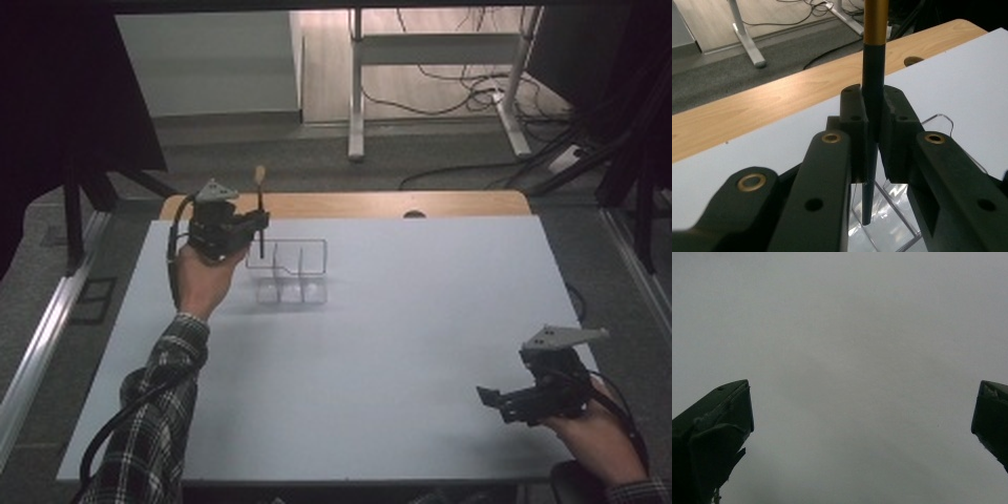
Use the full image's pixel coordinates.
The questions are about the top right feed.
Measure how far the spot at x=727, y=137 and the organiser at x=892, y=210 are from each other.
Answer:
That's roughly 23.4 cm.
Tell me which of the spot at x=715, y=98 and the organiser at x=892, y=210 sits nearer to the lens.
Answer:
The organiser at x=892, y=210 is nearer the lens.
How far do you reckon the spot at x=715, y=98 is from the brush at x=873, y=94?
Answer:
That's roughly 138.1 cm.
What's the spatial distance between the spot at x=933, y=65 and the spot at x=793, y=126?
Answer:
Straight line: 27.3 cm.
